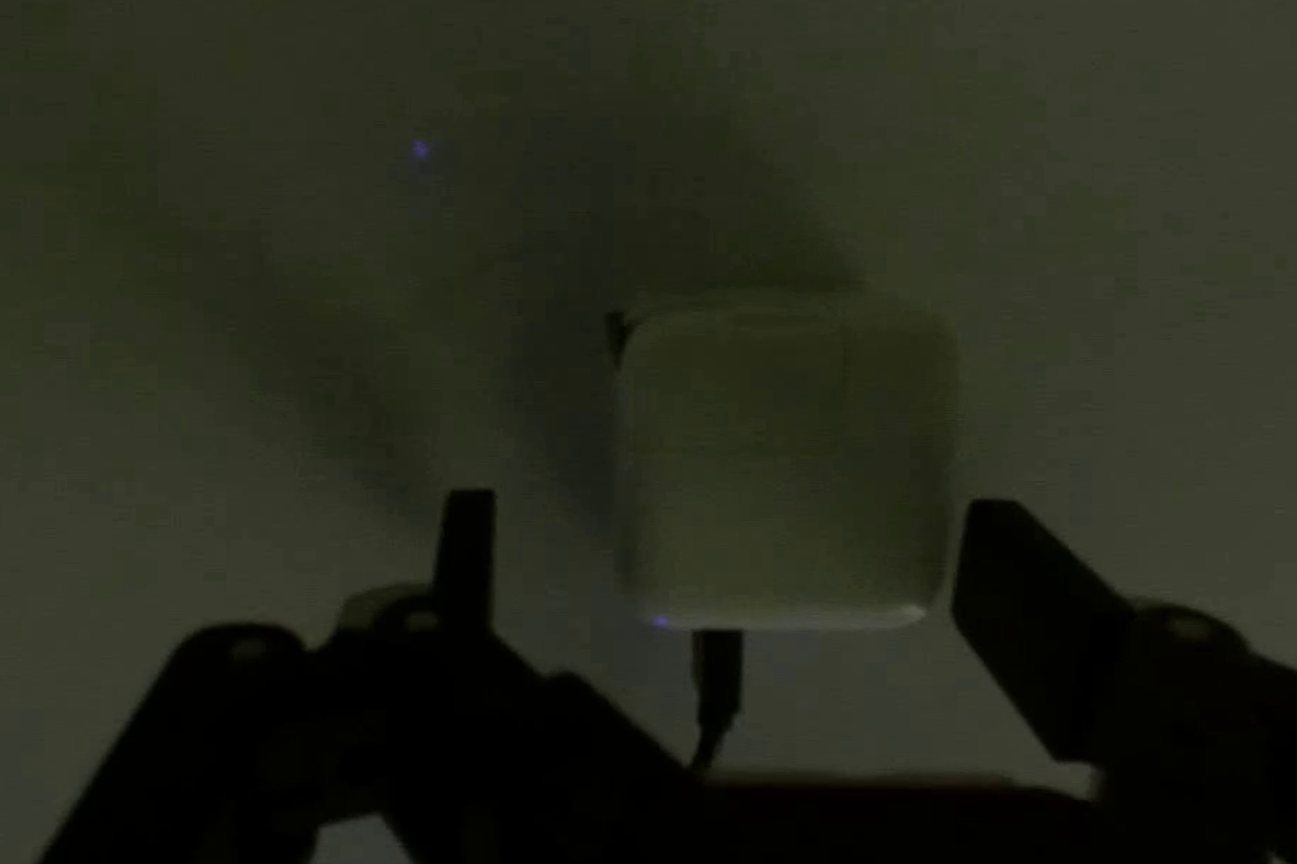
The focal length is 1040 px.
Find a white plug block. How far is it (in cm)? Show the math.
Position in the image: (789, 386)
Edge pixels: (620, 461), (950, 461)
Span in pixels = 950 − 620 = 330 px
Physical span ≈ 4.3 cm
Depth = focal length × physical span ÷ span in pixels = 1040 × 4.3 ÷ 330 = 13.6 cm
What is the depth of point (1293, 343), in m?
0.16
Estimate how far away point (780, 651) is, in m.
0.17
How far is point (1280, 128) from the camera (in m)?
0.16
